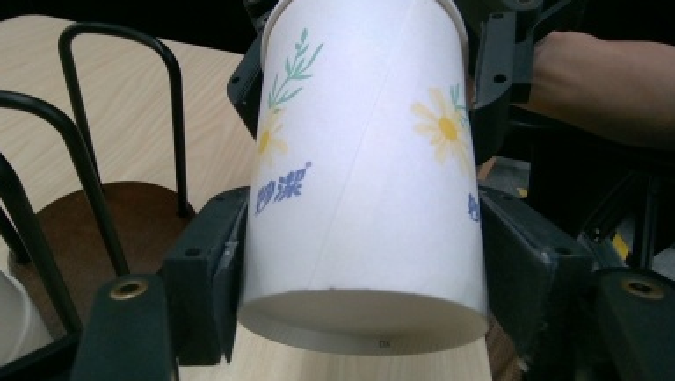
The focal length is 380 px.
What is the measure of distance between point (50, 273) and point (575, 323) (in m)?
0.17

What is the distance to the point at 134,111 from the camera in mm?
375

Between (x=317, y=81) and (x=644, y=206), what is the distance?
1.48 m

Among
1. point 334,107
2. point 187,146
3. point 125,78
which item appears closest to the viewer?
point 334,107

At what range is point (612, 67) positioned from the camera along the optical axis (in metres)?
0.29

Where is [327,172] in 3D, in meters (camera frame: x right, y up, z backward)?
(-0.002, 0.003, -0.067)

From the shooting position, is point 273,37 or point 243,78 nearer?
point 273,37

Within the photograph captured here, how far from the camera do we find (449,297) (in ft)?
0.20

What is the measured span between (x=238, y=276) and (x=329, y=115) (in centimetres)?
3.6

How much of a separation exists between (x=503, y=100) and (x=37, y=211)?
28.2 cm

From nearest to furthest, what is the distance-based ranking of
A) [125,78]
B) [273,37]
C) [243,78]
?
[273,37]
[243,78]
[125,78]

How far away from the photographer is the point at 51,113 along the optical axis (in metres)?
0.14

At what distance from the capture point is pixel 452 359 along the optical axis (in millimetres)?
225

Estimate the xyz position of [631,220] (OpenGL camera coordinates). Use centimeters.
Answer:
(112.9, -11.5, -149.4)

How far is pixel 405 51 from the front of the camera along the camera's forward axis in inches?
3.11

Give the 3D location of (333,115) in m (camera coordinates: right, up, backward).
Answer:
(-0.001, 0.014, -0.072)

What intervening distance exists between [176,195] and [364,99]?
0.781 feet

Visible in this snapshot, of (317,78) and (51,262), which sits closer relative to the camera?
(317,78)

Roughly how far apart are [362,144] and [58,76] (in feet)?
1.54

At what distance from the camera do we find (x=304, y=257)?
0.06 meters

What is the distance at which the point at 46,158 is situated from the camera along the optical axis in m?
0.30

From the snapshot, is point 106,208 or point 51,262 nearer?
point 51,262

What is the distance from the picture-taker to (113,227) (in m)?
0.18
